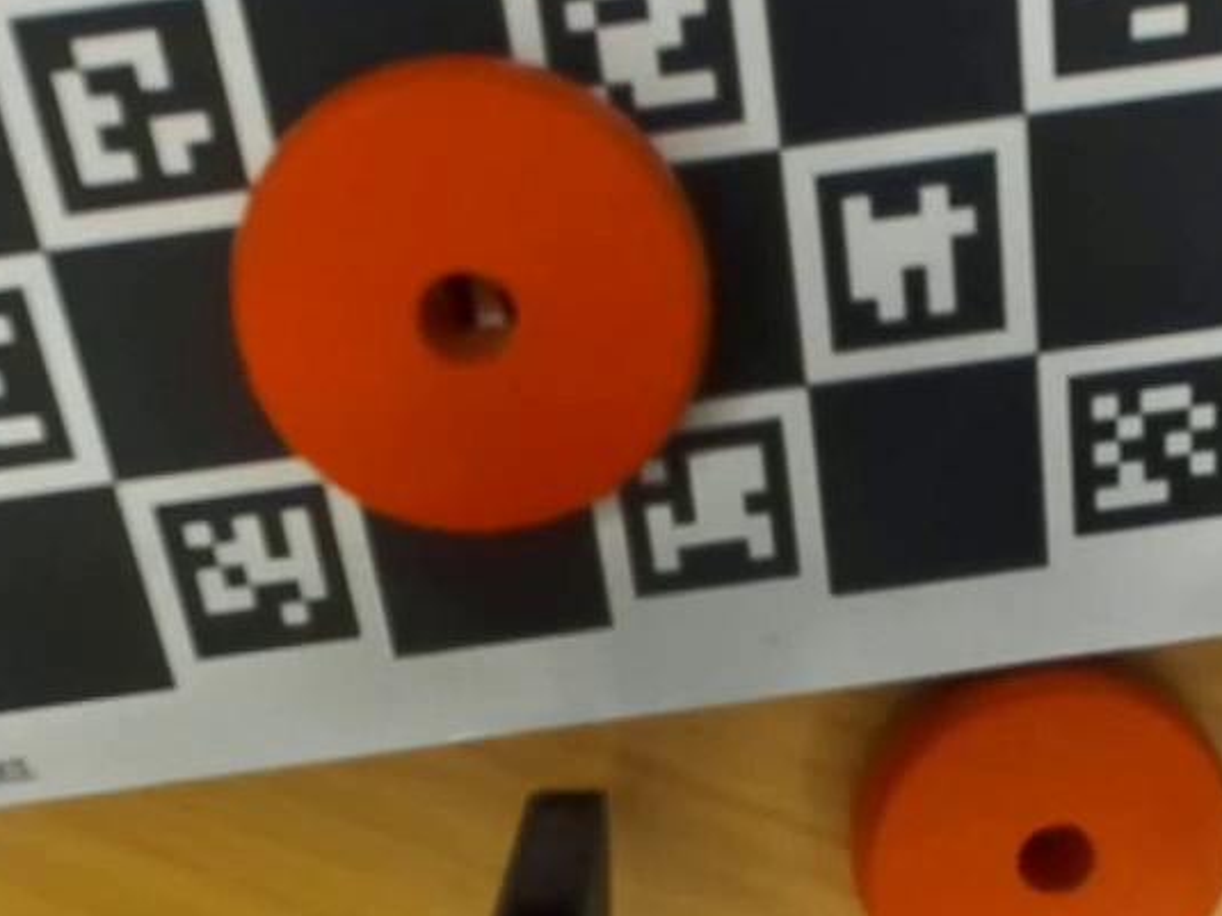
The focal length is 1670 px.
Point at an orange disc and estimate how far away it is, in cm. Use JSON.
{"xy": [1049, 809], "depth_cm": 16.0}
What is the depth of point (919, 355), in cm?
14.5
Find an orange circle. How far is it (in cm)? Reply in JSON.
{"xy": [460, 170], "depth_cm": 12.6}
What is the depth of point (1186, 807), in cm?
16.1
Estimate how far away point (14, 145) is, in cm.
13.3
